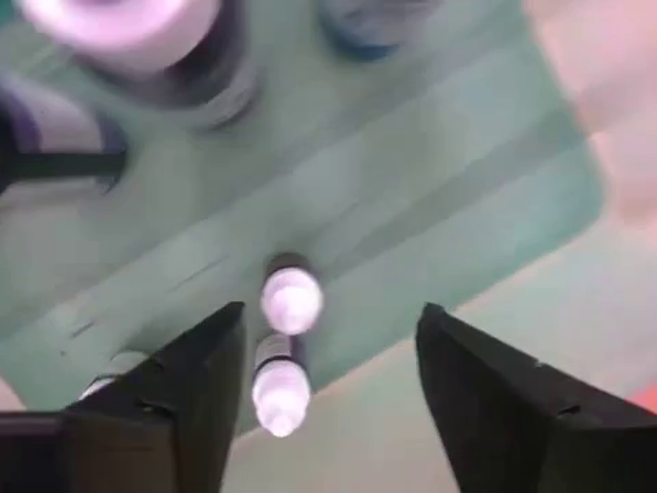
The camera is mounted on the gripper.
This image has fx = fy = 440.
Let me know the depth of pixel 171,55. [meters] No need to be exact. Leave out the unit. 0.07
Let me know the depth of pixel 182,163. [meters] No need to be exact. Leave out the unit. 0.15
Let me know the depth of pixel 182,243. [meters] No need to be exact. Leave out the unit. 0.16
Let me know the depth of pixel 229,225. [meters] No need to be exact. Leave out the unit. 0.16
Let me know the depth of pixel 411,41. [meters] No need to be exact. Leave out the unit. 0.15
